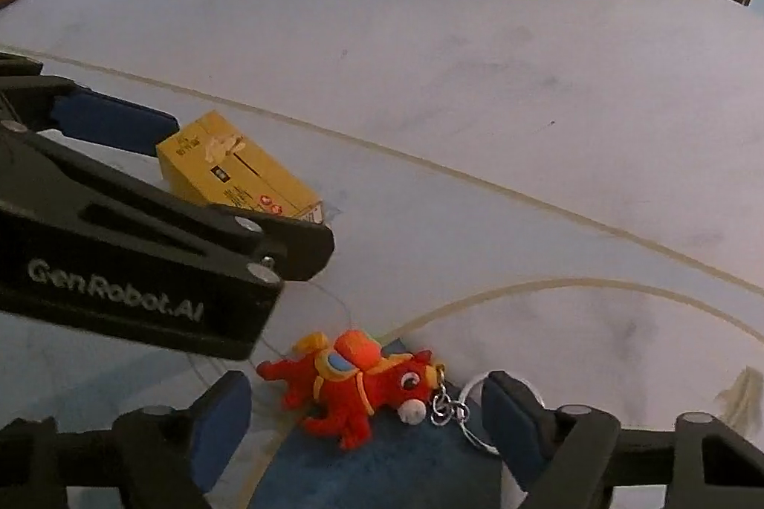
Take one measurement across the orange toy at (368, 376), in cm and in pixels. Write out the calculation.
Real span ≈ 4.9 cm
Endpoints: (290, 409), (430, 351)
Span in the image = sqrt((430 - 290)^2 + (409 - 351)^2) = 152 px
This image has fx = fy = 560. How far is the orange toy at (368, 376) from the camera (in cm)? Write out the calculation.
Depth = focal length * real span / span in the image = 560 * 4.9 / 152 = 18.1 cm
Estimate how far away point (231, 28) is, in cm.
32.0
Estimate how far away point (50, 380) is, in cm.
18.5
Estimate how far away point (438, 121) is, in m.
0.258
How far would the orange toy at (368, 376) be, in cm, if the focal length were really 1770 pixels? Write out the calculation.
Depth = focal length * real span / span in the image = 1770 * 4.9 / 152 = 57.1 cm
